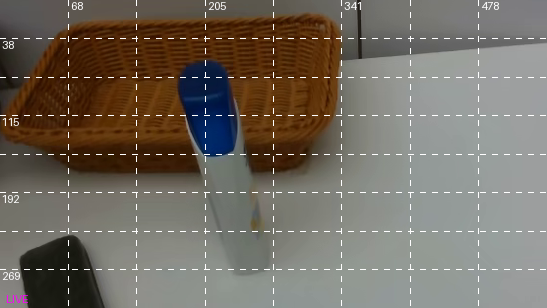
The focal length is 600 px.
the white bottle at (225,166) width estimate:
3.2cm
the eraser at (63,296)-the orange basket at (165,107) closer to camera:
The eraser
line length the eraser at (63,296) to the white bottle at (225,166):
16.8cm
